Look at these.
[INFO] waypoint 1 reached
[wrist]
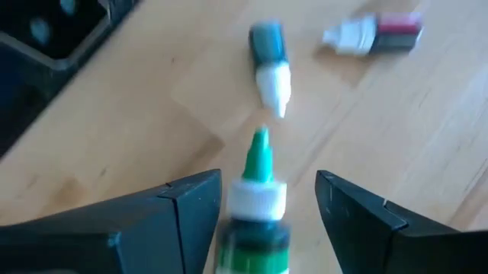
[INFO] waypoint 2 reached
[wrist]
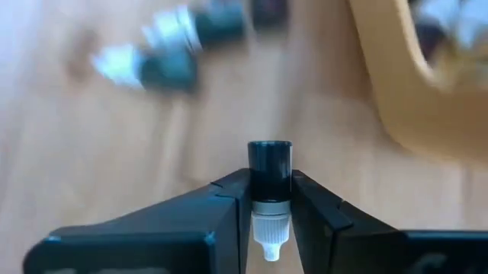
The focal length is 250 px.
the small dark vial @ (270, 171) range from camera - 9 centimeters
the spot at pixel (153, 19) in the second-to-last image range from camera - 14 centimeters
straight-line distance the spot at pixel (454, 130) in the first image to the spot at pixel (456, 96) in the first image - 2 centimeters
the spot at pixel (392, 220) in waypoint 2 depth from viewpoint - 11 centimeters
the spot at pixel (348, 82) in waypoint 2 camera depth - 12 centimeters
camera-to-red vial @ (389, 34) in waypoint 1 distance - 12 centimeters
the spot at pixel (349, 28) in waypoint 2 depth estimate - 13 centimeters
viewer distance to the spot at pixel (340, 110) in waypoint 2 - 12 centimeters
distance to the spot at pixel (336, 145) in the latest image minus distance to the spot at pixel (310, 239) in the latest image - 4 centimeters
